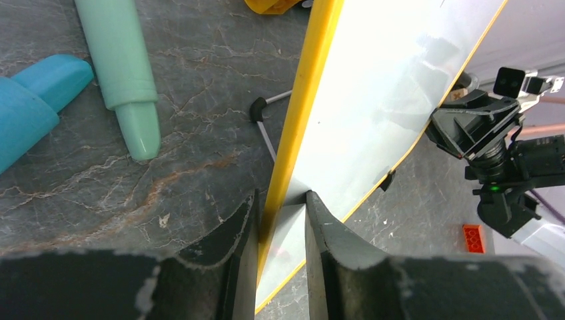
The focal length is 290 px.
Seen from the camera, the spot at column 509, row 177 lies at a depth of 44.8 centimetres.
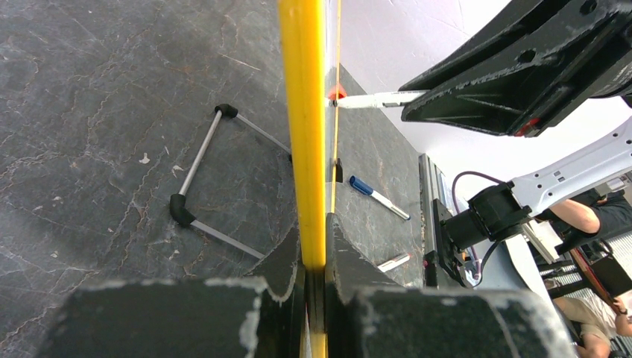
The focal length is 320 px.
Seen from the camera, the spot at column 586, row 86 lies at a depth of 19.2 centimetres.
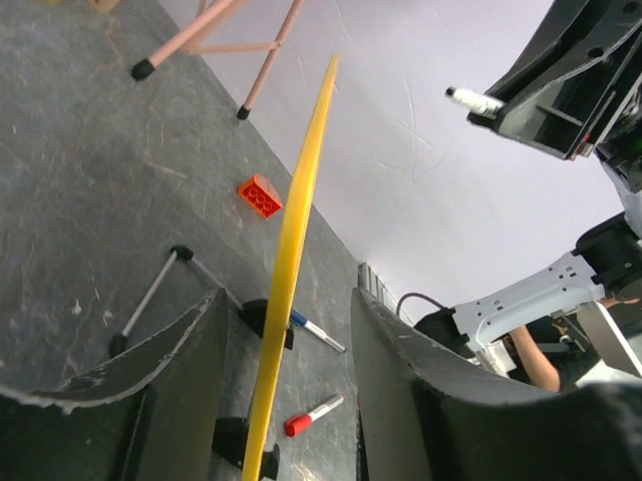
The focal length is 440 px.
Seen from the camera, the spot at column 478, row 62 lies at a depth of 79.3 centimetres.
